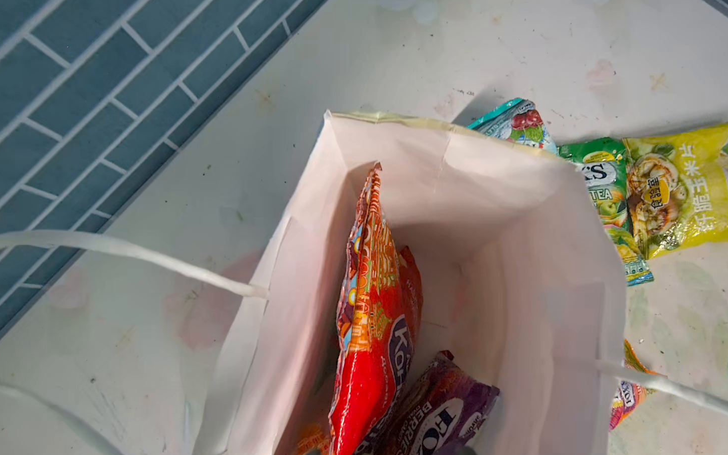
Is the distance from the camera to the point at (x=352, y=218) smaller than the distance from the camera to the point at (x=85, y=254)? yes
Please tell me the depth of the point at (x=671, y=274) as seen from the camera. 35 cm
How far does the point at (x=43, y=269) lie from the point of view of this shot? 46 cm
